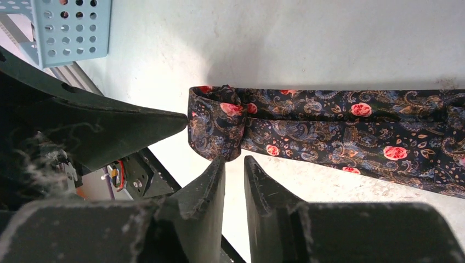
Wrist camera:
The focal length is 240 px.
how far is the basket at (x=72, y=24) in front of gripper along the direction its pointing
0.185 meters.
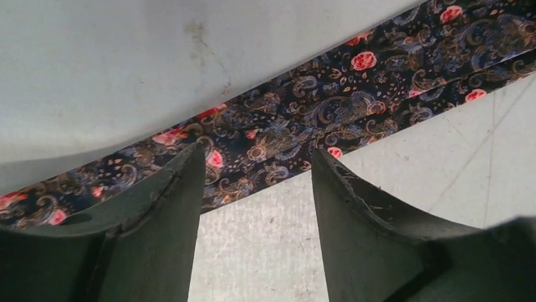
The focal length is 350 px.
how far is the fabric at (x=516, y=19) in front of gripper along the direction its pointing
0.075 meters.
